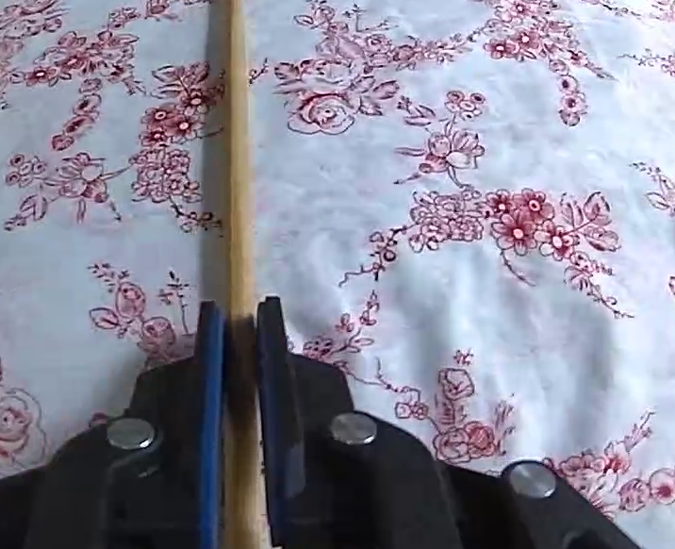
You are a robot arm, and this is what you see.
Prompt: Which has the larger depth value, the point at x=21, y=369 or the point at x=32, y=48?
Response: point at x=32, y=48

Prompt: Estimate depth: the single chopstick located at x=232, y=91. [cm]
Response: 16.7

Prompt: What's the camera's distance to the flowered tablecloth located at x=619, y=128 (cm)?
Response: 17.1

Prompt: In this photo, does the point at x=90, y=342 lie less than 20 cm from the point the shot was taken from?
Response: Yes

